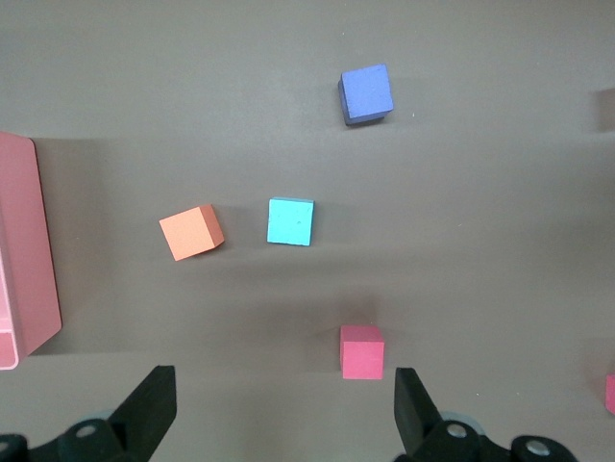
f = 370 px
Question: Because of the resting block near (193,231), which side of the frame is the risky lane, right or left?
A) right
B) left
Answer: B

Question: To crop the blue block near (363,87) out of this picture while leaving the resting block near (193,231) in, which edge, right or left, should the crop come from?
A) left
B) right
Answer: B

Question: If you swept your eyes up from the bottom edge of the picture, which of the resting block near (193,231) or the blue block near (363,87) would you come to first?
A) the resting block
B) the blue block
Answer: A

